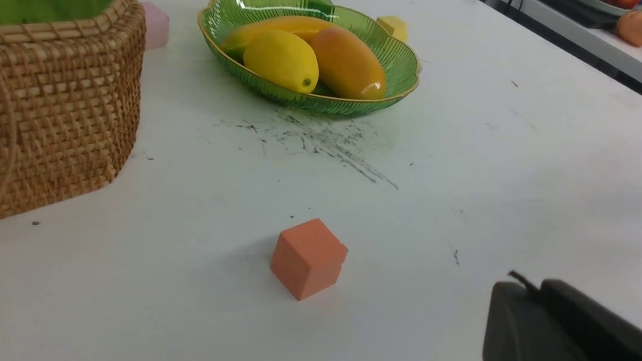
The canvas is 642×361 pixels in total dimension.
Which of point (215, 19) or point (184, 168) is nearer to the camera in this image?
point (184, 168)

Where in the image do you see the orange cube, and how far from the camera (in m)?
[308,257], 0.345 m

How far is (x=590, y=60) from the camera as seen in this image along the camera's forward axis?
1.123m

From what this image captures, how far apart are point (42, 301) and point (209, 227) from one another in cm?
11.8

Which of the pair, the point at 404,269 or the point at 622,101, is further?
the point at 622,101

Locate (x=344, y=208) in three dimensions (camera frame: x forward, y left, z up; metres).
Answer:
(0.454, -0.020, -0.023)

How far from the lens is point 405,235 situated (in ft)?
1.491

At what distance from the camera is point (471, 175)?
55.8 centimetres

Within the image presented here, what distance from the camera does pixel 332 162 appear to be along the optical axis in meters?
0.499

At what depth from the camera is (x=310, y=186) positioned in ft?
1.518

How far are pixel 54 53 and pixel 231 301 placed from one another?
0.180 metres

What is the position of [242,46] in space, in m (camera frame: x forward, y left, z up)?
(0.558, 0.082, 0.140)

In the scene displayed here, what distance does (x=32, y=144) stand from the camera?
0.332 m

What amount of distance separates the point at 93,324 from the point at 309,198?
0.199m

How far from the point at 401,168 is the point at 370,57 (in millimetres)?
123

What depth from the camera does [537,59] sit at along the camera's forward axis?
0.900 metres

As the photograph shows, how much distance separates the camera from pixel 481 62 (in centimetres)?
80.9

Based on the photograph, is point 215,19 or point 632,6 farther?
point 632,6
